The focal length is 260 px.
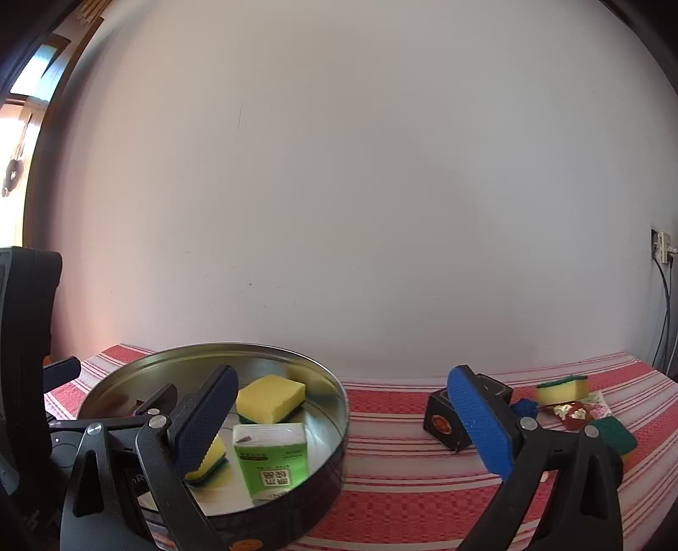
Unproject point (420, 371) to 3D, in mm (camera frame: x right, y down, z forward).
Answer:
(124, 133, 386)

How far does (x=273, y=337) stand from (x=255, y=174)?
0.855 ft

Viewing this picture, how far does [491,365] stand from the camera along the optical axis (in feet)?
1.218

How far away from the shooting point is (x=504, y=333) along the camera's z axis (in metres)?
0.361

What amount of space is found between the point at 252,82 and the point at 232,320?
1.384 ft

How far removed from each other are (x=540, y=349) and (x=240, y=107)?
669 millimetres

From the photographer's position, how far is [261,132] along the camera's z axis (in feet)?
1.157

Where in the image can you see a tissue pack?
(271, 454)

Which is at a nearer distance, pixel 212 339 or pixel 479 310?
pixel 479 310

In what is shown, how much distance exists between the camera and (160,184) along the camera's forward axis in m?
0.390

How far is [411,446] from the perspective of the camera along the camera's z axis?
0.211 meters

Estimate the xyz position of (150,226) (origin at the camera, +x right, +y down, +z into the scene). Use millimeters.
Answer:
(-375, -117, 407)

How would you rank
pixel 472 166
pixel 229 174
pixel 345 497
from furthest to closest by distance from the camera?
pixel 229 174, pixel 472 166, pixel 345 497

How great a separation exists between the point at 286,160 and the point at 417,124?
20.3 cm

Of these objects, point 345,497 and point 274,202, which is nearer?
point 345,497

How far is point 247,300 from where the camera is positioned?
1.326 feet

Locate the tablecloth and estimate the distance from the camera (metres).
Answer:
[390,457], 0.198 metres

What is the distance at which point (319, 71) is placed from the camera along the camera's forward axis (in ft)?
1.048

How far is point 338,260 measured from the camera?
0.375 meters
